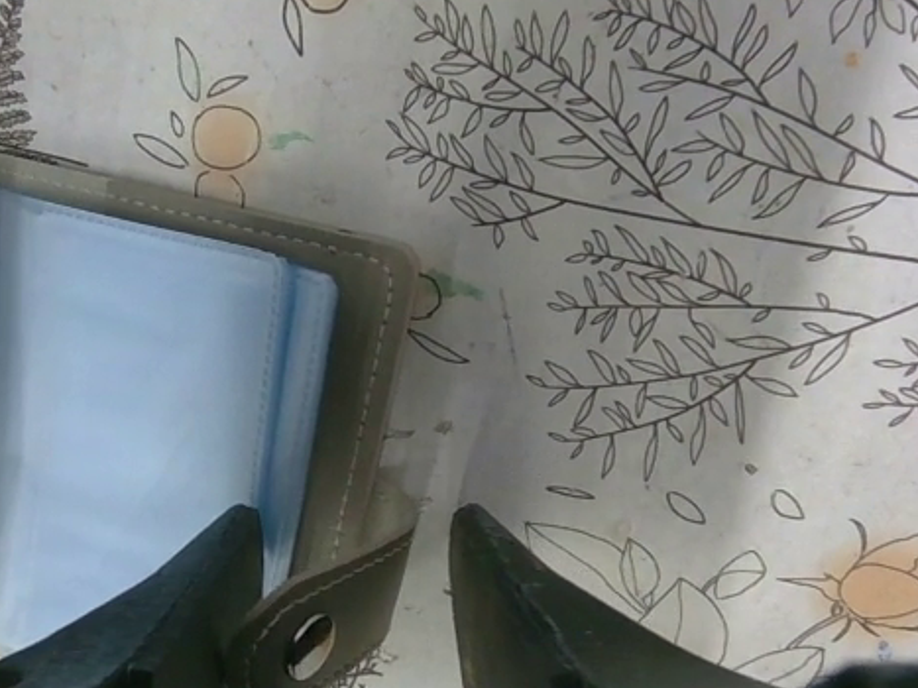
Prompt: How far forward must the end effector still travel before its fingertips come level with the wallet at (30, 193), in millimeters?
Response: 53 millimeters

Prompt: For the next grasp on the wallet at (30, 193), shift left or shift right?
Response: Left

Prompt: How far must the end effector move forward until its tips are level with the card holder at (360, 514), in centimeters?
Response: 0.6 centimeters

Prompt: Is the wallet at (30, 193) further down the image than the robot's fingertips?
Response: No

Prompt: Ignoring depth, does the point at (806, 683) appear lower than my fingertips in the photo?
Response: Yes

